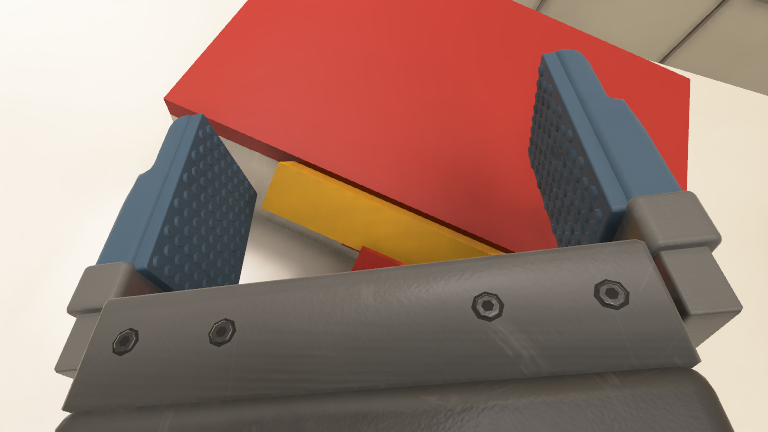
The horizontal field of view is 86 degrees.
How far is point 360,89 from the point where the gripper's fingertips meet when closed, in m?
0.042

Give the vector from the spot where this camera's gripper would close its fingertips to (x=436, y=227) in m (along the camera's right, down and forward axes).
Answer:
(0.020, 0.029, 0.010)

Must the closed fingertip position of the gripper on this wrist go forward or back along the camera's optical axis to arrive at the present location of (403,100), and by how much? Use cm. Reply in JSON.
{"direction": "forward", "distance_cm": 3.6}

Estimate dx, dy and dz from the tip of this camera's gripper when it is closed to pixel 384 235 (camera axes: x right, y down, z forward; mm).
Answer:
(3, 32, 3)

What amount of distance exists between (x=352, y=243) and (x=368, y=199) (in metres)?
0.015

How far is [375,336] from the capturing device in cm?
6.3

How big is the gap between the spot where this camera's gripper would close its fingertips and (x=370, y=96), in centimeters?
4.0

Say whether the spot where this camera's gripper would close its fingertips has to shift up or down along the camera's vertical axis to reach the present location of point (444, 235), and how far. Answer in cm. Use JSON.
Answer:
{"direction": "down", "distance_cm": 3.2}

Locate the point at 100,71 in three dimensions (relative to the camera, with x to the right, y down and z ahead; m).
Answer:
(-0.154, -0.079, 0.224)

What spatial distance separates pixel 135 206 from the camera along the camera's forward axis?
100mm

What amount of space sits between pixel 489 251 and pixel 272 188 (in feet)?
0.242

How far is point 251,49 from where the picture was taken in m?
0.161

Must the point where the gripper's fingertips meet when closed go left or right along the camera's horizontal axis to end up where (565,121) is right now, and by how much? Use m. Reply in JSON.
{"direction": "right", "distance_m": 0.045}

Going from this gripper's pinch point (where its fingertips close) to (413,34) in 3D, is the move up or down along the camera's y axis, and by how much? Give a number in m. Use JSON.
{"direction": "up", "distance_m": 0.054}

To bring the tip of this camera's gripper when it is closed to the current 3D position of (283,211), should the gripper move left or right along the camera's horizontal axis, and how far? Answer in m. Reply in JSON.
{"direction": "left", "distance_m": 0.030}

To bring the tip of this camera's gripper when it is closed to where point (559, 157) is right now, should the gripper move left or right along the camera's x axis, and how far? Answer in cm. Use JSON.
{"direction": "right", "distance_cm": 4.6}

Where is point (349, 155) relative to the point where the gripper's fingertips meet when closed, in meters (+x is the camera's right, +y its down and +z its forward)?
(-0.010, 0.004, 0.020)

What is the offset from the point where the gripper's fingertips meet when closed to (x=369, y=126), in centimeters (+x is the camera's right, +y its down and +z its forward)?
(-0.3, -0.9, 2.7)

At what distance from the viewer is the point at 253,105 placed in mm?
151
